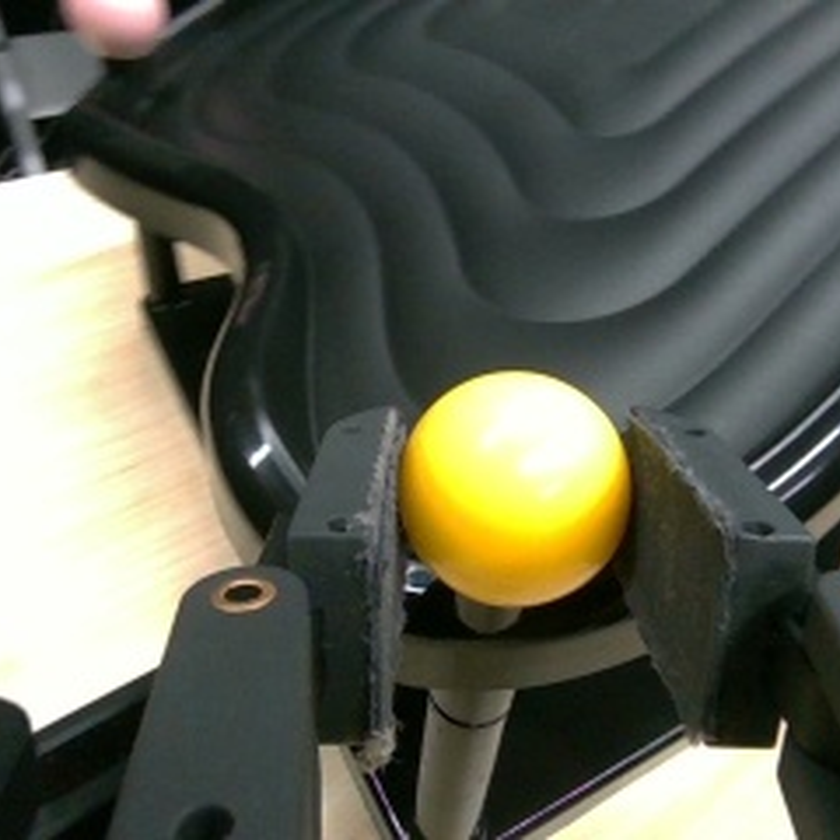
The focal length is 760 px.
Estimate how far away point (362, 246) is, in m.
0.184
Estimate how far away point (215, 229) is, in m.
0.201
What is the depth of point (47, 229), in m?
0.399
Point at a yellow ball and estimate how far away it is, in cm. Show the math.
Position in the image: (512, 460)
Opposite edges: (514, 372), (514, 603)
Apparent size = 603 - 372 = 231 px
True size: about 2.9 cm
Distance = focal length * true size / apparent size = 760 * 2.9 / 231 = 9.5 cm
